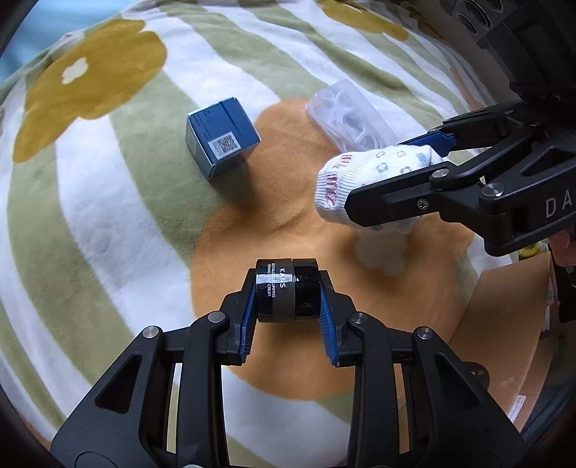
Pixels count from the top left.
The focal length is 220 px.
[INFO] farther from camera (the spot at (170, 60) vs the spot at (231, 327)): the spot at (170, 60)
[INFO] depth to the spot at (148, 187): 131 mm
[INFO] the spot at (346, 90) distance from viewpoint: 186 mm
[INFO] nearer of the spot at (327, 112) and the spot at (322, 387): the spot at (322, 387)
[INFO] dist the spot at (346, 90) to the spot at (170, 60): 194 mm
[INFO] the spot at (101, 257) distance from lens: 113 mm
